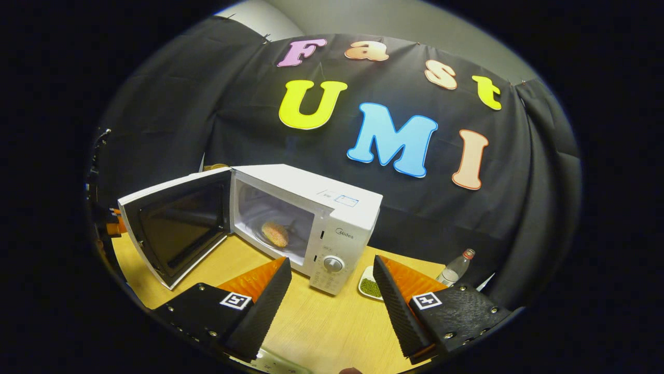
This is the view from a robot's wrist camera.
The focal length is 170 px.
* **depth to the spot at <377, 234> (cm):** 69.5
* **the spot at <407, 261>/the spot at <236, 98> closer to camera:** spot at <407, 261>
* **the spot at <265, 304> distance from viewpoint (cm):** 7.1
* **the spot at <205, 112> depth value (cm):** 71.2
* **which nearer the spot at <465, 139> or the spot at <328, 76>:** spot at <465, 139>
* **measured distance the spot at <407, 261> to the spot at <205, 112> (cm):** 143.6
